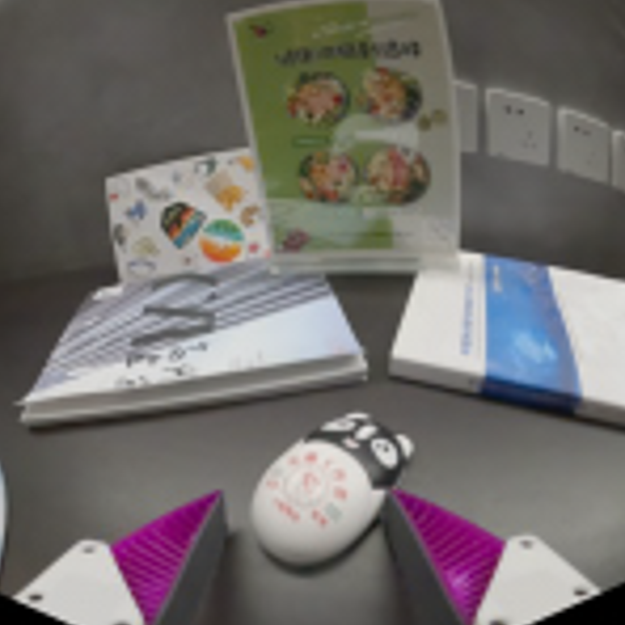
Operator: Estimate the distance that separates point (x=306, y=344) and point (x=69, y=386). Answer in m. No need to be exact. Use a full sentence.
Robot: Measured in 3D, the distance from point (x=306, y=344) to point (x=69, y=386) is 0.21 meters.
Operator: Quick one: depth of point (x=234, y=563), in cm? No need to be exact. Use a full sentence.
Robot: Point (x=234, y=563) has a depth from the camera of 16 centimeters.
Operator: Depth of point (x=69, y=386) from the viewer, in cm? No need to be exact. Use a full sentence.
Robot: The depth of point (x=69, y=386) is 27 centimeters.
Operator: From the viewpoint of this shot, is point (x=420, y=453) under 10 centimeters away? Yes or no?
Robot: no
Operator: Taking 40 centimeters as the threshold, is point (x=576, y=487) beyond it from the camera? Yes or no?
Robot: no
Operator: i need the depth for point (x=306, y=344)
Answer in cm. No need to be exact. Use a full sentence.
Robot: Point (x=306, y=344) lies at roughly 30 centimeters from the camera.
